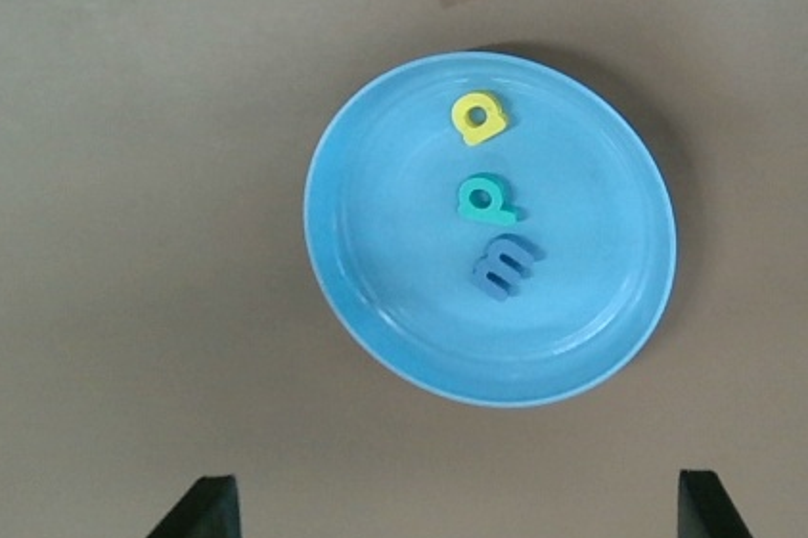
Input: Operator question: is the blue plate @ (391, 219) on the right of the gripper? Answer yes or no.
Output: no
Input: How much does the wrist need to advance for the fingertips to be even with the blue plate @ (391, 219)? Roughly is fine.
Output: Estimated 0.25 m.
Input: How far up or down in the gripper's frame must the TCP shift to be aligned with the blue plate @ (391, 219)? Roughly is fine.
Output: Move 0.03 m up.
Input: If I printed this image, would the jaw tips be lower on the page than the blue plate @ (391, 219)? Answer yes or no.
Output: Yes.
